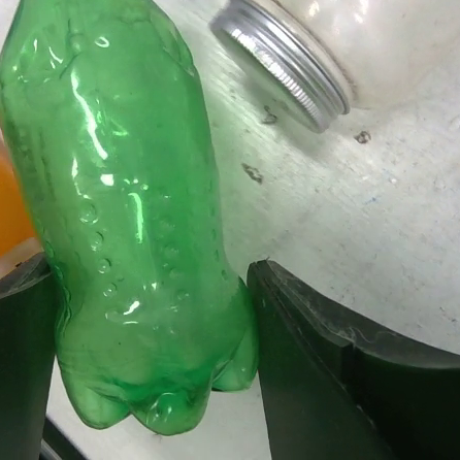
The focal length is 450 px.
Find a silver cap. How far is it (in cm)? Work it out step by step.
Pixel: (250, 31)
Edges: (222, 9), (341, 114)
Apparent size = sqrt((341 - 222)^2 + (114 - 9)^2) = 159 px
Real size: about 4.9 cm
Depth = focal length * real size / apparent size = 450 * 4.9 / 159 = 13.9 cm
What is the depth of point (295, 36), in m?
0.128
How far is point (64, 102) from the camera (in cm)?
10.7
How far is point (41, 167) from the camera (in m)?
0.111
